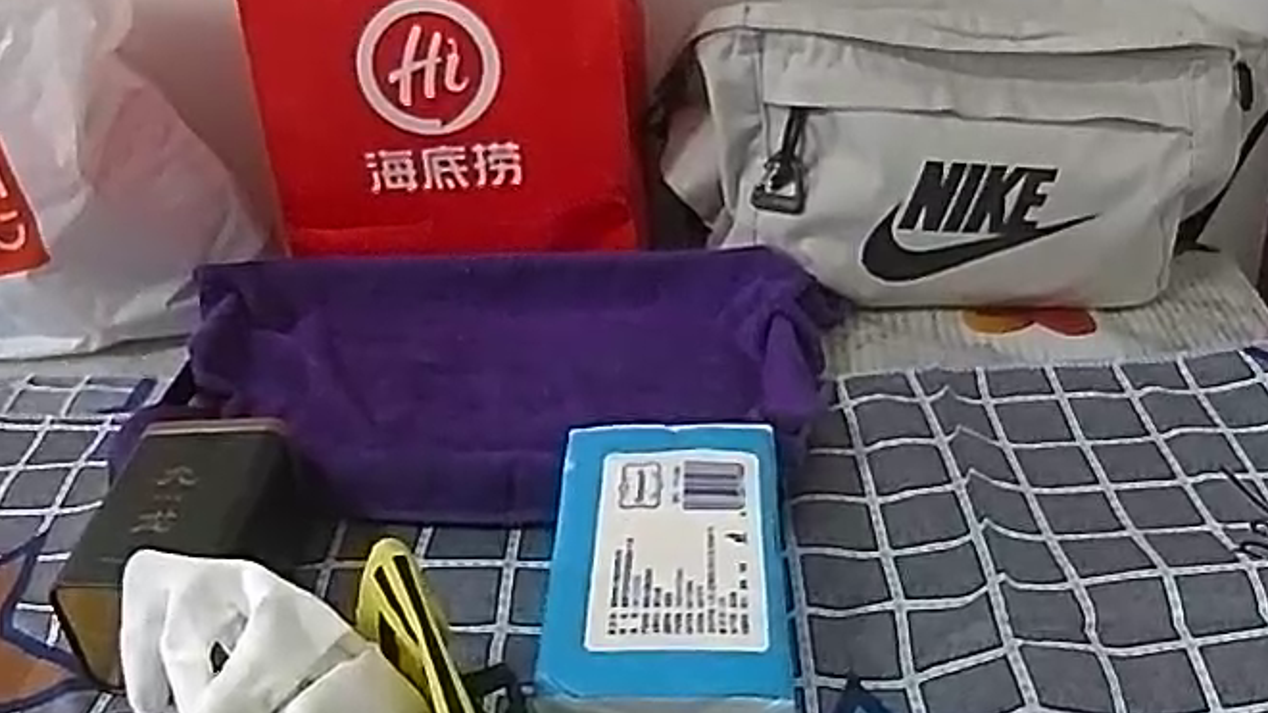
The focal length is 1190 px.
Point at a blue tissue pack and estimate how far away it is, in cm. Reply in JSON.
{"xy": [661, 690], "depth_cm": 38.8}
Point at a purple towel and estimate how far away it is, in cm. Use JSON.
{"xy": [427, 379], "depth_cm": 66.2}
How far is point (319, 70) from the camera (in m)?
0.670
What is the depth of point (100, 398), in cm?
66.8
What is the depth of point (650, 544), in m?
0.449
